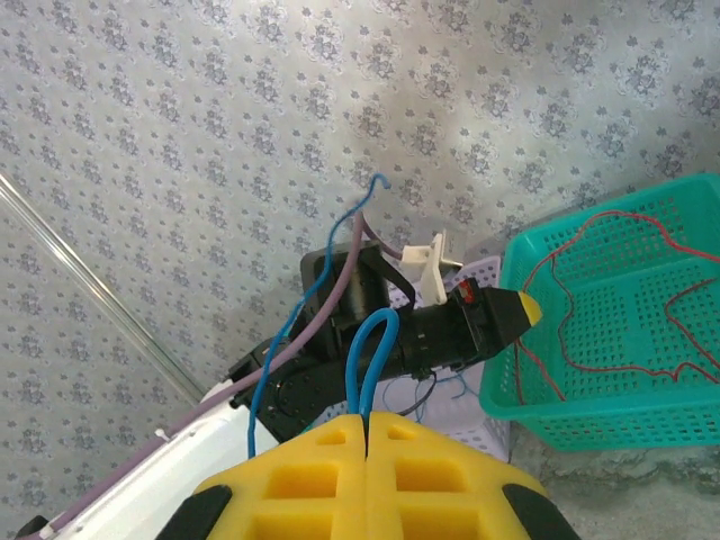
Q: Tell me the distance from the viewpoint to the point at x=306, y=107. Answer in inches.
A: 27.1 in
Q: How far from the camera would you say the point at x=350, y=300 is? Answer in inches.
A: 14.0 in
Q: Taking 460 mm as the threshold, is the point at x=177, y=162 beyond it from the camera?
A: yes
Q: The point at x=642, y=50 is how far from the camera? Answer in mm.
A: 556 mm
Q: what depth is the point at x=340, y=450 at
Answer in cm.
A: 7.5 cm
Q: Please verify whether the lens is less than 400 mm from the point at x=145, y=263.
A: no
